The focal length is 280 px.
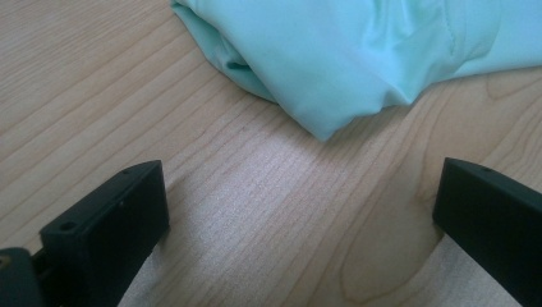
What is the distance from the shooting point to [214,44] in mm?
117

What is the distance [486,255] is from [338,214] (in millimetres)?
42

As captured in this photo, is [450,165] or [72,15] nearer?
[450,165]

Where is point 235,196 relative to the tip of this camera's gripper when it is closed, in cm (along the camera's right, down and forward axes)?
(-2.2, 0.8, -1.4)

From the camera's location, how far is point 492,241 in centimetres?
6.8

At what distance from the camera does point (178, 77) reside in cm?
11.8

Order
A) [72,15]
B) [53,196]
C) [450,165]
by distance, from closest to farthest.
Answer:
[450,165] < [53,196] < [72,15]

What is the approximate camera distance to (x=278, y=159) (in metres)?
0.104

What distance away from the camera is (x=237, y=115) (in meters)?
0.111

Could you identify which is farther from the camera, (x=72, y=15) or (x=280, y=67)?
(x=72, y=15)

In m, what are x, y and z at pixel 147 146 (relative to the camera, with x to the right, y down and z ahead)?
(-0.048, -0.003, 0.106)

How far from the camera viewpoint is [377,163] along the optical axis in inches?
4.10

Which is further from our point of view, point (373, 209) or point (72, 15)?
point (72, 15)

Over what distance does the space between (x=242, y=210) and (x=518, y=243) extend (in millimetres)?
75

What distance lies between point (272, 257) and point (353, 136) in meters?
0.054

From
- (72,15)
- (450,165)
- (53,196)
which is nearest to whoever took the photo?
(450,165)

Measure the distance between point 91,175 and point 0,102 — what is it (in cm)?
5.4

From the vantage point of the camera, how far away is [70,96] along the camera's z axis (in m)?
0.115

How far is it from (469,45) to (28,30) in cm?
19.2

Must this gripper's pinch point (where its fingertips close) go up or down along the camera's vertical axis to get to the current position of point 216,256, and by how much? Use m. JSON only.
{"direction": "down", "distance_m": 0.027}

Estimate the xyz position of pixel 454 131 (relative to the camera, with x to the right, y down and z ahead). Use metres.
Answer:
(0.072, -0.009, 0.109)

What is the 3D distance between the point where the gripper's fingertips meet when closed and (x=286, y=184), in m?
0.014

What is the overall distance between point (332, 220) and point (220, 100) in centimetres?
6.4

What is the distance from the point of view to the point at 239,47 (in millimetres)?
95

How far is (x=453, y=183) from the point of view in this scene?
78 millimetres

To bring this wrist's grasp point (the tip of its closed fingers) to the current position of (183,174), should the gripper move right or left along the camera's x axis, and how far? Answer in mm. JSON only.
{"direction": "left", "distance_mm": 42}

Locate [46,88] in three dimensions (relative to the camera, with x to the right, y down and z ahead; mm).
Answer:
(-95, -27, 116)
